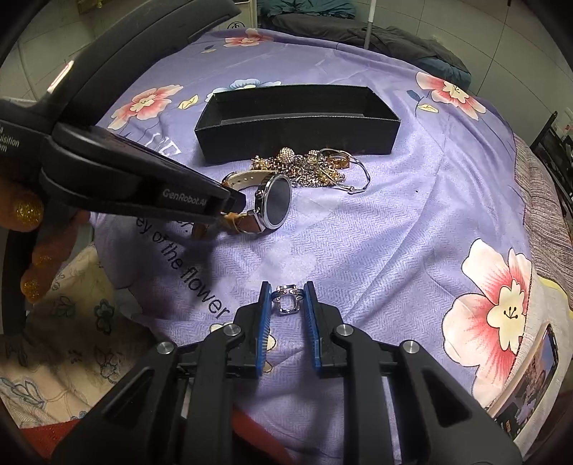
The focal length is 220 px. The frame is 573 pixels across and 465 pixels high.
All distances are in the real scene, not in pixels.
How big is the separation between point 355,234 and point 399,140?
0.144 m

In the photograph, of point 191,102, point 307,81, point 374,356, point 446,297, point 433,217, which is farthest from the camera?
point 307,81

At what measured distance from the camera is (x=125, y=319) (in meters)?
0.162

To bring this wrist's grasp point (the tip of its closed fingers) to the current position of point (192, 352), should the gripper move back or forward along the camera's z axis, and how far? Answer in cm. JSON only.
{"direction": "back", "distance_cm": 6.1}

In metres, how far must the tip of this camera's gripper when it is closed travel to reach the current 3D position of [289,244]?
0.037

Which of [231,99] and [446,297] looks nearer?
[446,297]

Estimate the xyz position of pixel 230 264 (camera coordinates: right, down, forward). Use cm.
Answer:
(-3.9, 2.3, 15.1)

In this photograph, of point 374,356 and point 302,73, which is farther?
point 302,73

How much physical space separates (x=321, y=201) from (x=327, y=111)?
0.158m

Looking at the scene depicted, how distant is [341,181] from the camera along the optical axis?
18.4 centimetres

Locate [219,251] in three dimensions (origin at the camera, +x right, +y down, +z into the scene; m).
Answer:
(-0.049, 0.014, 0.156)

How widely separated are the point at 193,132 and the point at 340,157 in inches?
7.15

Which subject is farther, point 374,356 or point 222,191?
point 222,191

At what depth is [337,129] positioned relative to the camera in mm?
183

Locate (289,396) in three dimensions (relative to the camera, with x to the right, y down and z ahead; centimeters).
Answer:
(0.2, 9.6, 10.1)

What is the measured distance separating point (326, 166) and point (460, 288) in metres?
0.154

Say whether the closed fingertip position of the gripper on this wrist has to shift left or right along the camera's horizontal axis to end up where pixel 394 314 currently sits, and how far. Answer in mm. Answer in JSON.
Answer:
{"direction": "right", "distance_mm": 67}

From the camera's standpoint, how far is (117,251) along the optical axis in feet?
0.526

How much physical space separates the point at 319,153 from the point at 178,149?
0.150 meters

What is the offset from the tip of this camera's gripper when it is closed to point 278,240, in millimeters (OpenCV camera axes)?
(-6, -30, 28)

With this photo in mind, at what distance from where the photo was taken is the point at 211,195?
0.264 feet

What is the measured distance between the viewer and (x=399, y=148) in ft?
0.675

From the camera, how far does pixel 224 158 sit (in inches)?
7.96

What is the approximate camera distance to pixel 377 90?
0.980 ft

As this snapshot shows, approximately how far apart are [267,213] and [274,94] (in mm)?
175

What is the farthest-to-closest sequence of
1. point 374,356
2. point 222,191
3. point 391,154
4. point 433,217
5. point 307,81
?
1. point 307,81
2. point 391,154
3. point 433,217
4. point 222,191
5. point 374,356

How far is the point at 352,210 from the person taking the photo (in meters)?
0.164
